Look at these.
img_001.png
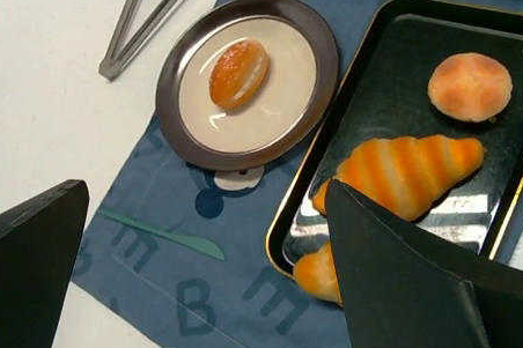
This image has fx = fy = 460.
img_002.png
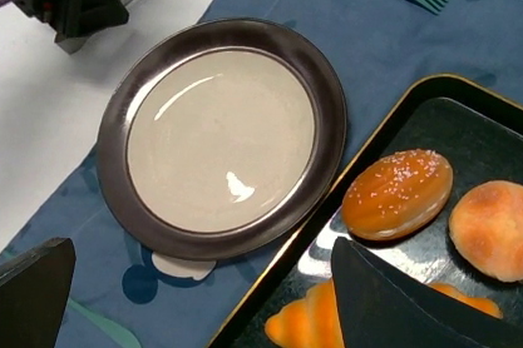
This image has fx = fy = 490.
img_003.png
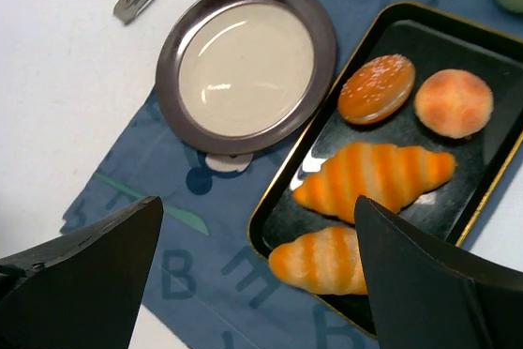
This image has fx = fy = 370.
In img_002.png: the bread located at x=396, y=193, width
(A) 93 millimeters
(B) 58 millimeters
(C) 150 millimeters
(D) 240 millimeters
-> (B)
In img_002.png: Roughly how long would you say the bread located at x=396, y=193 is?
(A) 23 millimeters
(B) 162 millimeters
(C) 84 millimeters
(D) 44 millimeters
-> (C)
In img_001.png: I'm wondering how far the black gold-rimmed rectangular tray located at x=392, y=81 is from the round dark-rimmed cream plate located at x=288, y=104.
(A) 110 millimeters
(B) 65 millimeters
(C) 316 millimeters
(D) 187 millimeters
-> (A)
